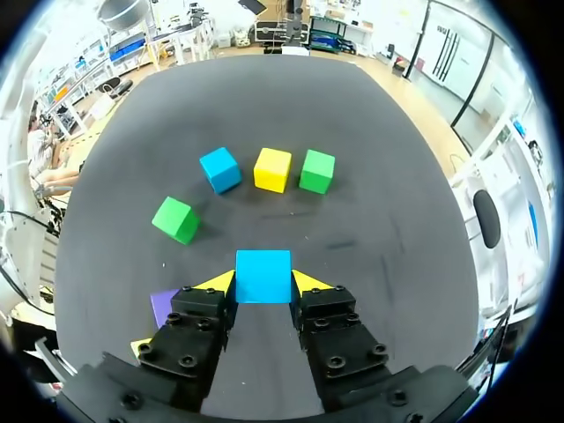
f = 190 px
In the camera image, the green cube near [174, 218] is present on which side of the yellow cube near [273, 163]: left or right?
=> left
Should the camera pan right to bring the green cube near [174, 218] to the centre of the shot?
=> no
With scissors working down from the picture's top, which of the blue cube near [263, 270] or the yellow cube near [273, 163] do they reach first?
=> the yellow cube
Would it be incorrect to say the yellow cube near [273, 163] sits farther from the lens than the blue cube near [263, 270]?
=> no
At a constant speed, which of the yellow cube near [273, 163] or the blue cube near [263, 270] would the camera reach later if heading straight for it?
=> the yellow cube
